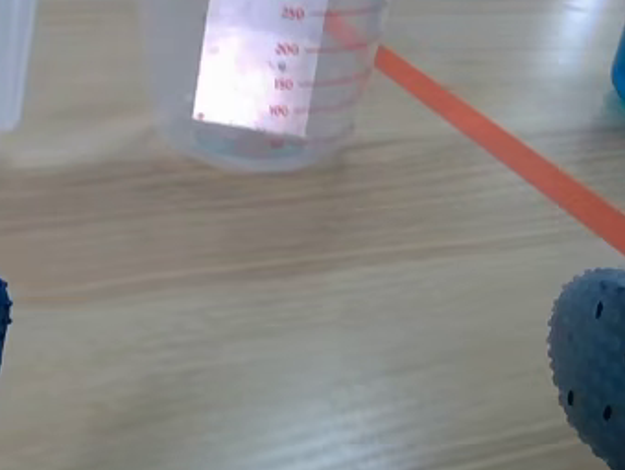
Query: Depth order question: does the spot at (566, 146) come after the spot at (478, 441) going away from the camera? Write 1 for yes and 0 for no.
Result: 1
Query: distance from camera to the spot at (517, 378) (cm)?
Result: 18.6 cm
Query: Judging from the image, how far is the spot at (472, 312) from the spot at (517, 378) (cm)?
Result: 2.7 cm
